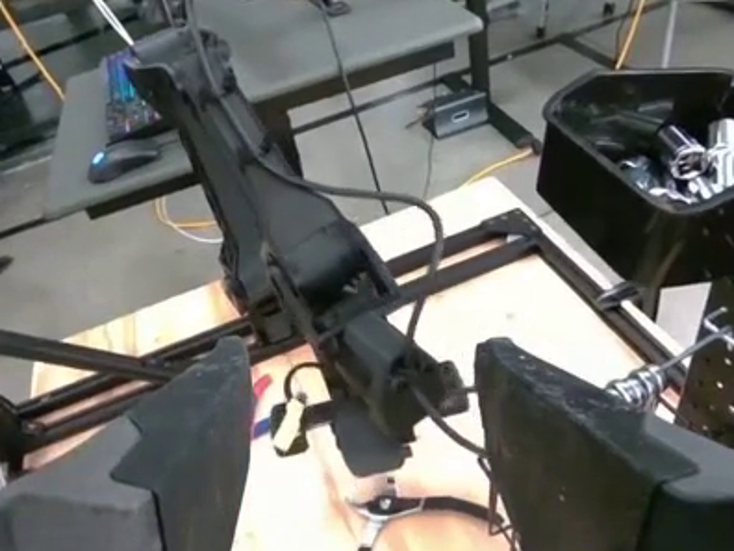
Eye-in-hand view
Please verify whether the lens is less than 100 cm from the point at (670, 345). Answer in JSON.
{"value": true}
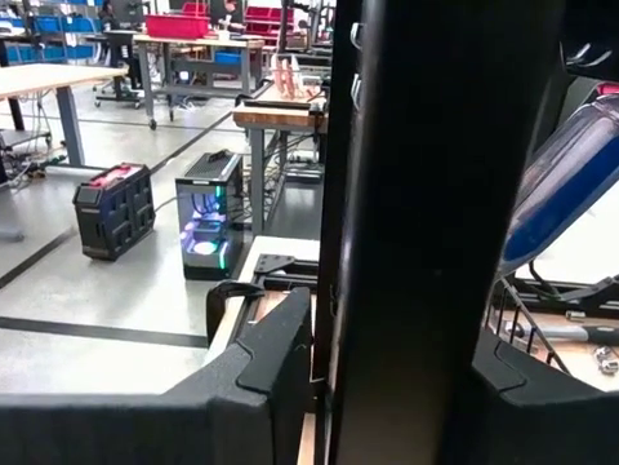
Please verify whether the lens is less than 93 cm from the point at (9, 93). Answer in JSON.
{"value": false}
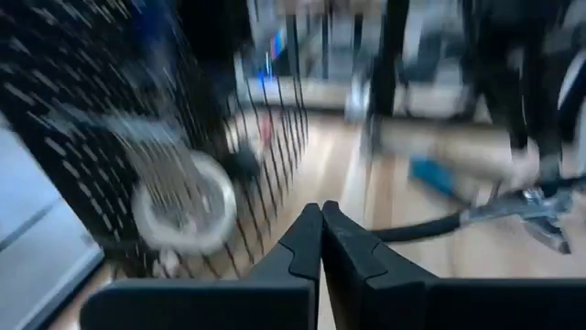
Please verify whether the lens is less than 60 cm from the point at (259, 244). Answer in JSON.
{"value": true}
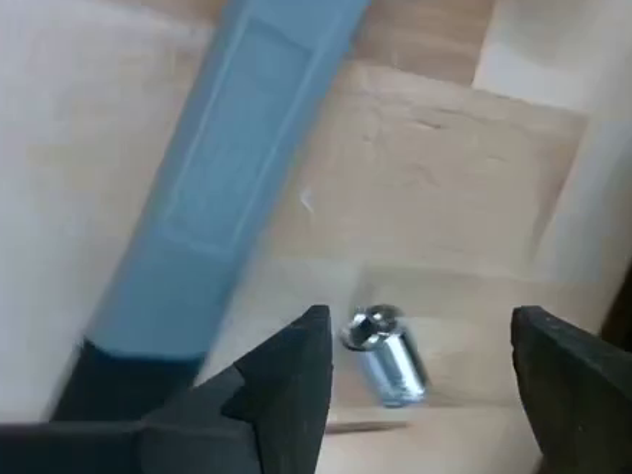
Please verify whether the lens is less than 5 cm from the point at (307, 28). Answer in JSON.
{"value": false}
